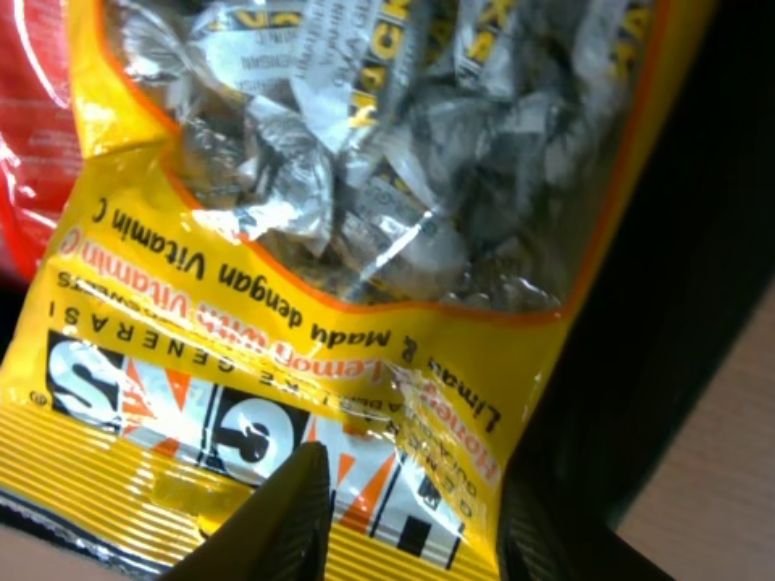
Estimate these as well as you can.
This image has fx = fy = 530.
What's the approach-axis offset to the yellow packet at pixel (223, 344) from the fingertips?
0.5 cm
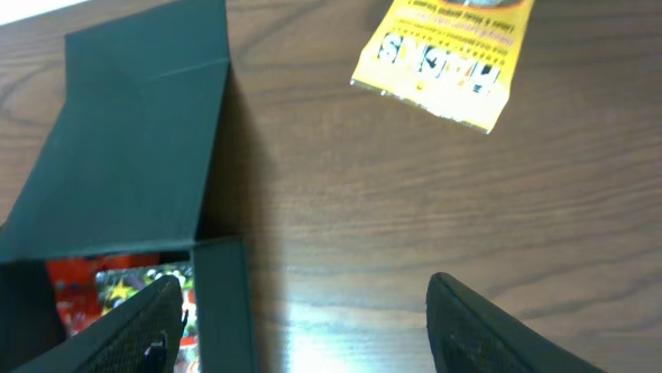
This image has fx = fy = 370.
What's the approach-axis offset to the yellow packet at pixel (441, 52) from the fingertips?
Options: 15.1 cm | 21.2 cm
21.2 cm
